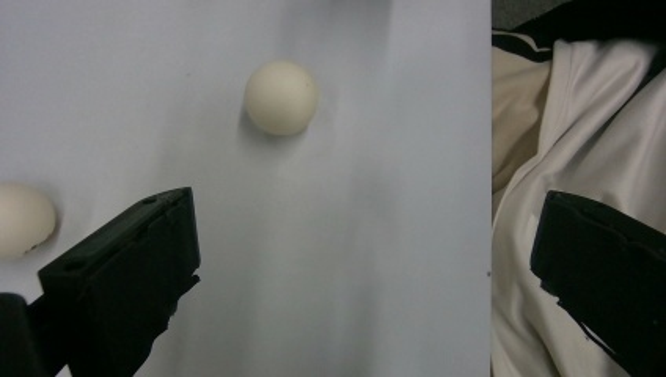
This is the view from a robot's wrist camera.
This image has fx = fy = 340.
the white garment seen at (580,157) depth estimate: 24.5 cm
more distant of the surface at (189,183) / the surface at (586,69): the surface at (586,69)
deeper of the surface at (310,322) and the surface at (135,311): the surface at (310,322)
the surface at (230,255) camera distance: 19.2 cm
the surface at (217,109) camera range: 21.0 cm
distance between the surface at (135,311) and the white garment seen at (580,157): 28.6 cm
